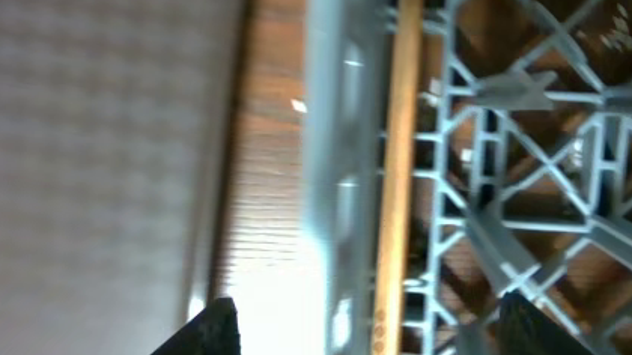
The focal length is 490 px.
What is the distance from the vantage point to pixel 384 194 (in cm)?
20.2

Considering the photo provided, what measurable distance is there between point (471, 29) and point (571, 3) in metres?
0.044

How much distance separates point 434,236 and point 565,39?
0.318 feet

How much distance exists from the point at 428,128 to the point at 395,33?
42 mm

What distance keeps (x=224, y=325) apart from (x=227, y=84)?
0.155 metres

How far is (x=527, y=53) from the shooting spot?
0.199 meters

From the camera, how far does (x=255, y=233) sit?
241 mm

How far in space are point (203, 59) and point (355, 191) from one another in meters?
0.117

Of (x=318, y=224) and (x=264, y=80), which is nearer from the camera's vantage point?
(x=318, y=224)

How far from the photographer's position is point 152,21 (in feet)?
0.764

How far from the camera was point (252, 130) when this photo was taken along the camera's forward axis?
0.234 metres

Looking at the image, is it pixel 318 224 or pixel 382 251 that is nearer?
pixel 318 224

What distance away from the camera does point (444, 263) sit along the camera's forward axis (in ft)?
0.736

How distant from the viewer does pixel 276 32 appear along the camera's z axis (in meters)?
0.225

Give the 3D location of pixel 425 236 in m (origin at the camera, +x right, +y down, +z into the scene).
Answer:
(0.049, 0.026, 0.213)

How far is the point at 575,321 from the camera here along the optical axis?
0.210 meters

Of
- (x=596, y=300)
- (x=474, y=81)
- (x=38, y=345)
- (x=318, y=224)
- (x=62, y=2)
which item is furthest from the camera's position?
(x=38, y=345)

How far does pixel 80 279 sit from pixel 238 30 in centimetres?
14.6

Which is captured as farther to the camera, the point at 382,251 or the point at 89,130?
the point at 89,130

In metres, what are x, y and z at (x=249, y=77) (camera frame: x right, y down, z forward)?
(-0.030, -0.047, 0.230)

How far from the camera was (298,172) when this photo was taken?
23.3 centimetres

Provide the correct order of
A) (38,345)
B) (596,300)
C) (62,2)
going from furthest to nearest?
1. (38,345)
2. (62,2)
3. (596,300)

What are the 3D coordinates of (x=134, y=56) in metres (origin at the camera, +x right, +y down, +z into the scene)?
(-0.084, -0.057, 0.237)
